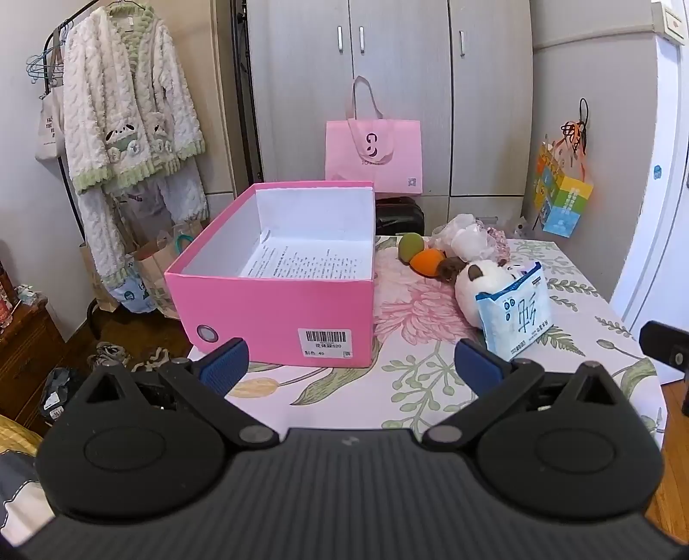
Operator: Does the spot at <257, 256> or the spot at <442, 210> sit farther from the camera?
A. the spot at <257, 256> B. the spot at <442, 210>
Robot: B
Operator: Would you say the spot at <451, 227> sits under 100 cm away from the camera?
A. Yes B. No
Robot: A
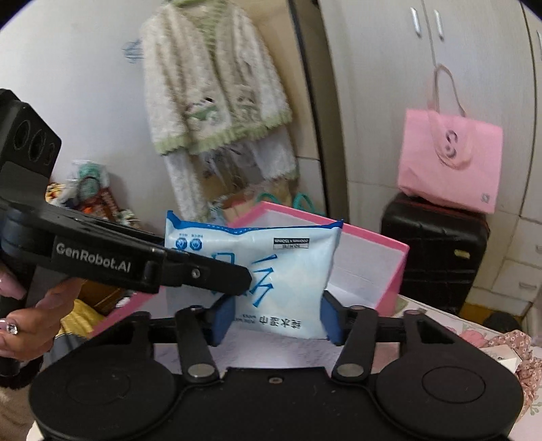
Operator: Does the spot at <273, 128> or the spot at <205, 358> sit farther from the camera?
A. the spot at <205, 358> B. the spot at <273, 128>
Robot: B
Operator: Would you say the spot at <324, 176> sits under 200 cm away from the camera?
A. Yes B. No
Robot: A
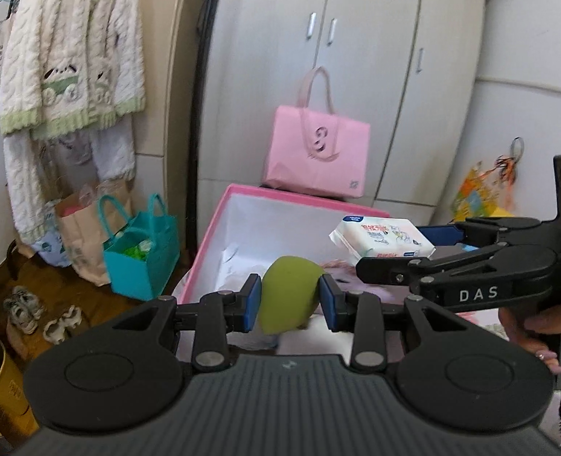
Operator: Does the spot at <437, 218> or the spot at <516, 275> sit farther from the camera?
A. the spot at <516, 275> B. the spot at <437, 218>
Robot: B
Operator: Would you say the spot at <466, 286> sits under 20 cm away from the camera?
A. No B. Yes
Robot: B
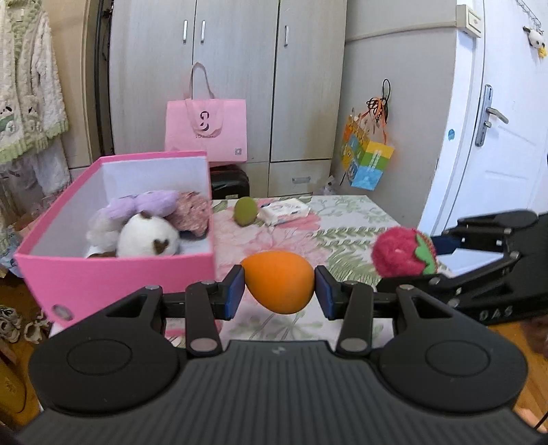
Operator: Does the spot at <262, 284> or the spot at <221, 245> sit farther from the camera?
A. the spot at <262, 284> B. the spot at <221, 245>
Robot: B
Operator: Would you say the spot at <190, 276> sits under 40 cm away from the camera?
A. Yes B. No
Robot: A
